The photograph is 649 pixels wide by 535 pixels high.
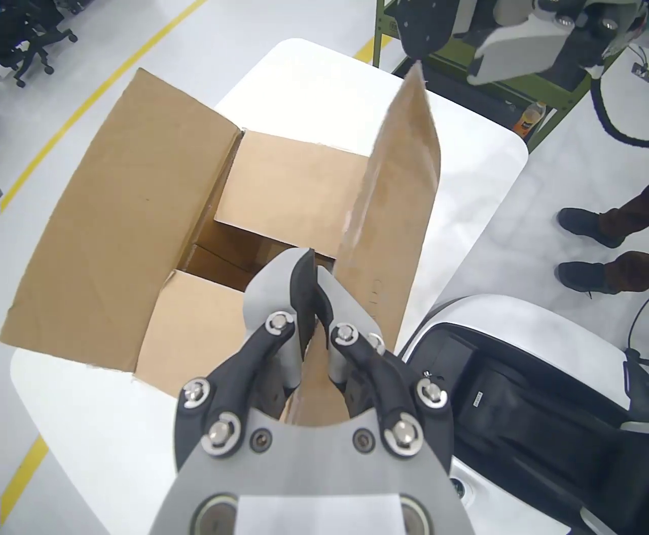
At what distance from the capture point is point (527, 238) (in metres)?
0.974

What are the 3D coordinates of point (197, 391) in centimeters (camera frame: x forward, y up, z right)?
(7.0, -3.6, -3.5)

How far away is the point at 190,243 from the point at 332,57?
0.536 meters

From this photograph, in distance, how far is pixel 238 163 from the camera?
293 mm

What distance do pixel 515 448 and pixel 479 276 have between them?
620 mm

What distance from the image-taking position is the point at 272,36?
4.832ft

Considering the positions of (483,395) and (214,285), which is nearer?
(214,285)

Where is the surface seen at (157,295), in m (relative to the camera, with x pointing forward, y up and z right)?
(0.254, -0.027, -0.169)

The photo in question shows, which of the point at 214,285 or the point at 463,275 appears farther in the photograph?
the point at 463,275

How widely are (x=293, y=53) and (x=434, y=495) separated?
2.410ft

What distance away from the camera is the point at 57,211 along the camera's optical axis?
21.3 centimetres

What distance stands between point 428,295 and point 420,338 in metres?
0.360

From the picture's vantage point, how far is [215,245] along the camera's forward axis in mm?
311

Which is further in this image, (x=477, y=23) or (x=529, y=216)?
(x=529, y=216)

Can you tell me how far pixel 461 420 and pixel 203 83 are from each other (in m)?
2.063

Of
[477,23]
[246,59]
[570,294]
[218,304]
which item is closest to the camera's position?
[477,23]

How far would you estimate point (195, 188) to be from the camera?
0.272 meters

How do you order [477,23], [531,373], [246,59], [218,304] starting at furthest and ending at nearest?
1. [246,59]
2. [531,373]
3. [218,304]
4. [477,23]

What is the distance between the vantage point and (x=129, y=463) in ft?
1.209

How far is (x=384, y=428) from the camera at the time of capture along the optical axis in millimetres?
57

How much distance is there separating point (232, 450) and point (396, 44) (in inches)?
73.28

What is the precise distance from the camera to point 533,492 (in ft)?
1.546

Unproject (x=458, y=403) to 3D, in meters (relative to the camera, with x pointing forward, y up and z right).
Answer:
(0.622, -0.354, 0.378)
